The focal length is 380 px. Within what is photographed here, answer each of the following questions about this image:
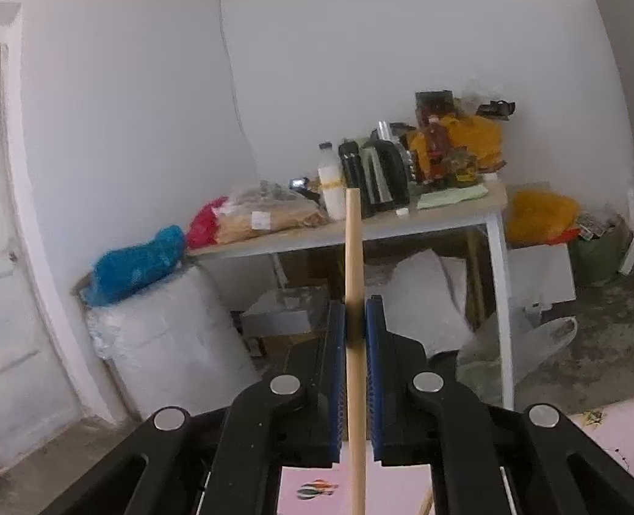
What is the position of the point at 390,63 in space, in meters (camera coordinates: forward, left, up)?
(1.988, -0.425, 1.146)

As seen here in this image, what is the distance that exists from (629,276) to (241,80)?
2.83 meters

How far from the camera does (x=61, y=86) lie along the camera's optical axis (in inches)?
52.31

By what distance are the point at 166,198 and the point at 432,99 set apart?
1.49 metres

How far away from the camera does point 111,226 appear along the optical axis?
5.315 ft

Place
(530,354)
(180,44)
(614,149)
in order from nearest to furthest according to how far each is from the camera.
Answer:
1. (530,354)
2. (614,149)
3. (180,44)

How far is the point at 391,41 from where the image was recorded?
1.94 m

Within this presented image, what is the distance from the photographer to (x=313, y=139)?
2.36 meters

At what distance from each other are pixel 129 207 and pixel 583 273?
2.29 metres

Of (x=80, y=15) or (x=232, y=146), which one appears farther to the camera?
(x=232, y=146)

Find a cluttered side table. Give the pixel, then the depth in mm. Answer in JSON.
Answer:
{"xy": [417, 219], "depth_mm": 927}

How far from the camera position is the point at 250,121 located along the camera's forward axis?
8.366 feet

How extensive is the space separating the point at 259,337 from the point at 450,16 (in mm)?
1985

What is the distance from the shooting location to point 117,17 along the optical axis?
1573mm

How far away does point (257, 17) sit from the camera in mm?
2282

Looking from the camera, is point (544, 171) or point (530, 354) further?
point (544, 171)

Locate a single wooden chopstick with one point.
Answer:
[354,366]

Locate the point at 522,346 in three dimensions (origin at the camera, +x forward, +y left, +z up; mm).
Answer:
(1050, -644, -301)

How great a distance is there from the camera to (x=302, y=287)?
1702mm
